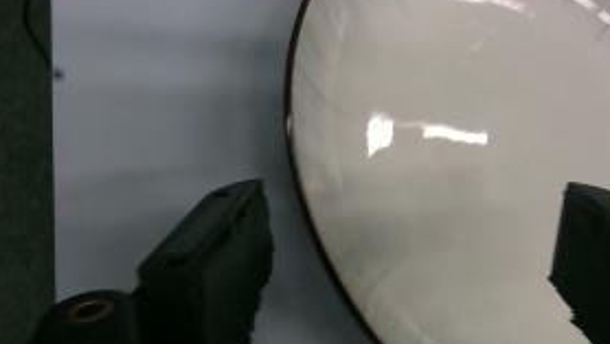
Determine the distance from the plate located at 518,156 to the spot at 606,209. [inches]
3.5in
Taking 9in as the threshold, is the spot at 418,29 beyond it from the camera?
No.
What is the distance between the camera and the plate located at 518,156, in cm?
I'd estimate 16.3cm.
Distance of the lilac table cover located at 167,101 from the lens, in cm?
Approximately 14.1cm.
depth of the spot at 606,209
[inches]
Around 3.1in.
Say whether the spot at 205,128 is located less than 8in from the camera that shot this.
Yes.
